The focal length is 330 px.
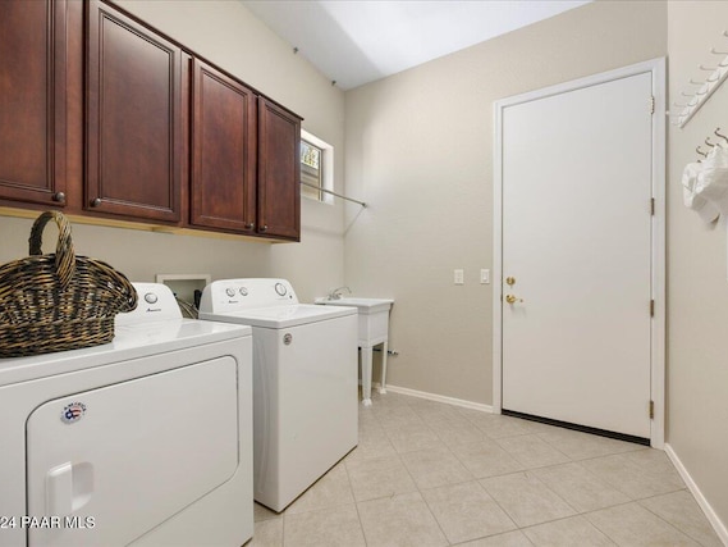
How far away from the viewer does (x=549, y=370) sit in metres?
2.29

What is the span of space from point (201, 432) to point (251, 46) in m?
2.43

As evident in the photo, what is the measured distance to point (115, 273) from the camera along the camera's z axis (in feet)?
3.40

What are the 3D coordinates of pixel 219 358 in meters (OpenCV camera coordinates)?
(-0.52, 0.31, 1.22)

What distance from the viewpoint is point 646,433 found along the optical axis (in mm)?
1979

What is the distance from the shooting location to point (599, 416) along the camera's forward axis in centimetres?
212

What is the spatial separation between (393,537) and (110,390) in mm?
1189

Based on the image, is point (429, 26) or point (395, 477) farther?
point (429, 26)

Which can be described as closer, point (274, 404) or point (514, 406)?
point (274, 404)

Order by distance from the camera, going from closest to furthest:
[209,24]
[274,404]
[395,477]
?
[274,404] → [395,477] → [209,24]

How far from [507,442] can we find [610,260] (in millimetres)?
1345

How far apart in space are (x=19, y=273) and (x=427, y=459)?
6.34 ft

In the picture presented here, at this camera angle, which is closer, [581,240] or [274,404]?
[274,404]

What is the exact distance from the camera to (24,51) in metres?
1.12

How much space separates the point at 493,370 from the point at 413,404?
695 millimetres

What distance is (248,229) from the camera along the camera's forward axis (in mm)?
1940

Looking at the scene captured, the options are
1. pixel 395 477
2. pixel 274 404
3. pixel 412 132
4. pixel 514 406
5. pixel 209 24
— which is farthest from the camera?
pixel 412 132

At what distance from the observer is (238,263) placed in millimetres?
2257

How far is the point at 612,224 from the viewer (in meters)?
2.06

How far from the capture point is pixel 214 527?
47.2 inches

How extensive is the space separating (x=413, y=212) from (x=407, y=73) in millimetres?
1241

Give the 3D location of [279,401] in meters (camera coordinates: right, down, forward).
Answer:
(-0.37, 0.56, 1.46)

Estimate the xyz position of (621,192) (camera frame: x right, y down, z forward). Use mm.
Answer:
(1640, -514, 2033)
